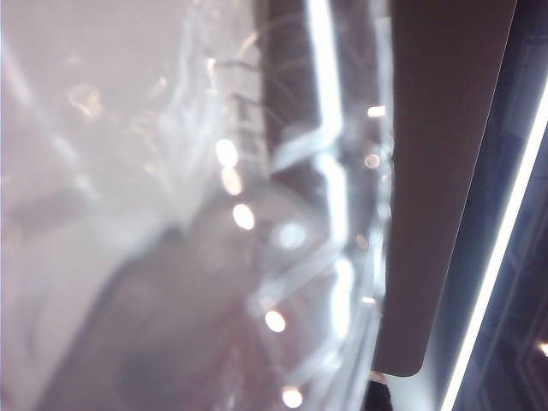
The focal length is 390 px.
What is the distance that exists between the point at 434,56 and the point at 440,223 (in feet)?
0.701

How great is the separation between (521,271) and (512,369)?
1.007 meters

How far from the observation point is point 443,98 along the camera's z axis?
46.3 cm

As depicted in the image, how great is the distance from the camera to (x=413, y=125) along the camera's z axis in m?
0.481

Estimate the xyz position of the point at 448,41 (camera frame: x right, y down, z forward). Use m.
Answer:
(0.190, -0.183, 0.440)

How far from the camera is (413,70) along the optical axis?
1.500 ft

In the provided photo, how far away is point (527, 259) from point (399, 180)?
11.781ft

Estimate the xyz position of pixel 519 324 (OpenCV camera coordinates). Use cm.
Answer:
(226.5, 113.8, 368.3)

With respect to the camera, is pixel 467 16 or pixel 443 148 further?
pixel 443 148

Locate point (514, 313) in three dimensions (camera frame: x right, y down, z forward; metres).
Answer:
(2.222, 1.035, 3.693)

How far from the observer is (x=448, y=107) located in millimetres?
466

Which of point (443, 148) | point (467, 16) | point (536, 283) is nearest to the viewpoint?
point (467, 16)

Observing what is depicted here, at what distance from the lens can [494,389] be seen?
3855 mm

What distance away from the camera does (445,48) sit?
44.3 cm

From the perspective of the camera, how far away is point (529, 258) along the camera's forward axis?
11.212ft

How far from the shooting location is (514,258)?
3.485 metres

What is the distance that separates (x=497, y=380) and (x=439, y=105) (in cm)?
436.2

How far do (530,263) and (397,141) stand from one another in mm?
3642

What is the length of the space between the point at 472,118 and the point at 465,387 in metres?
4.513

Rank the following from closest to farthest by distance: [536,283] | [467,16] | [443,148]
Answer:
[467,16] → [443,148] → [536,283]

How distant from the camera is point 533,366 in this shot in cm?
349.3

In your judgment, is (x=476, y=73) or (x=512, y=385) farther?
(x=512, y=385)
